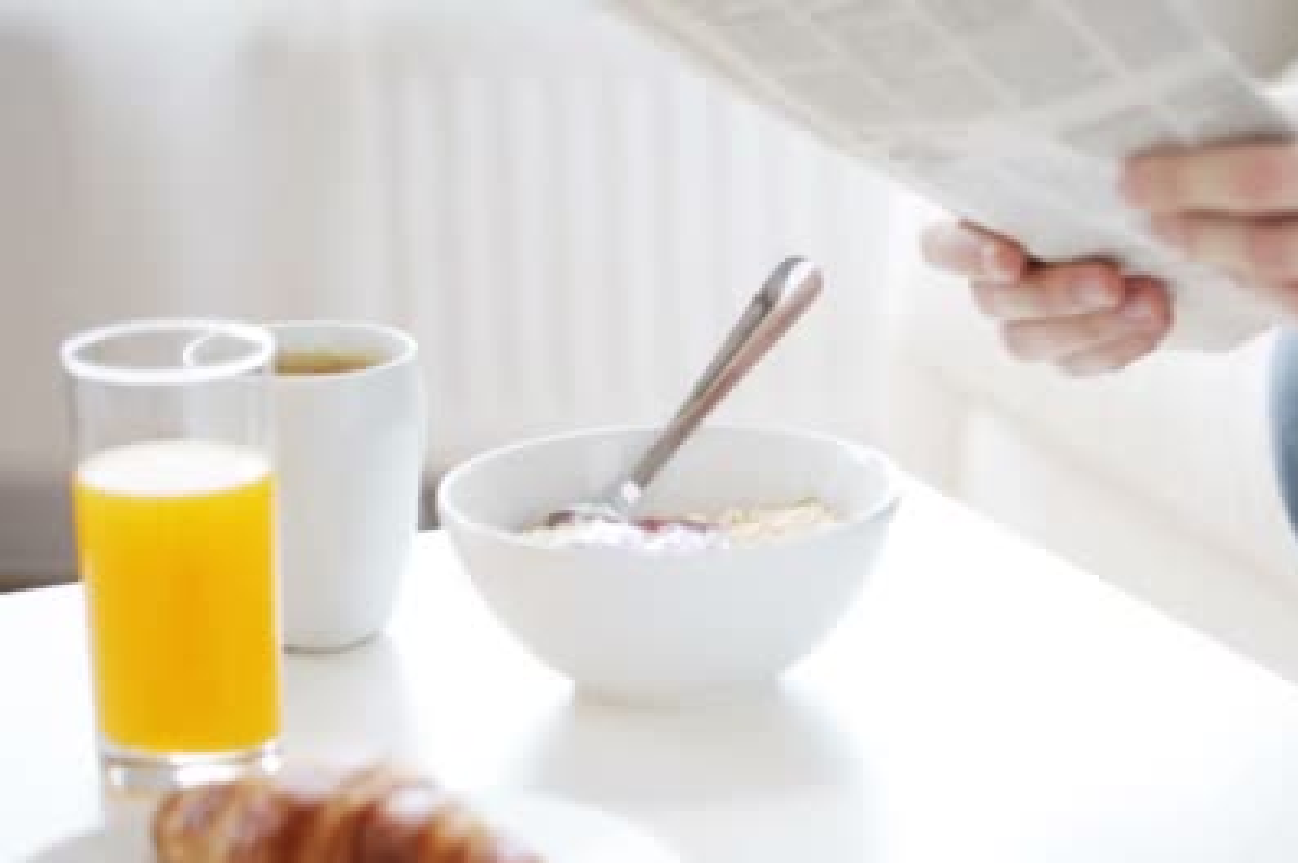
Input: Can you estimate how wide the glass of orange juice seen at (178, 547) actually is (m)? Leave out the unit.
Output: 0.06
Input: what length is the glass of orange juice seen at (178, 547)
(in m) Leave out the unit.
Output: 0.14
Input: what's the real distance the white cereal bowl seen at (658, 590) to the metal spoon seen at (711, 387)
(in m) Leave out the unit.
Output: 0.14
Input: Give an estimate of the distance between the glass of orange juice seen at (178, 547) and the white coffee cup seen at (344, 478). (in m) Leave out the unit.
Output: 0.16
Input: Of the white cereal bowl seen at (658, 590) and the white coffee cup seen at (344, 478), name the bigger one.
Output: white cereal bowl
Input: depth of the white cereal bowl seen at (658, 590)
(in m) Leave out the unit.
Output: 1.44
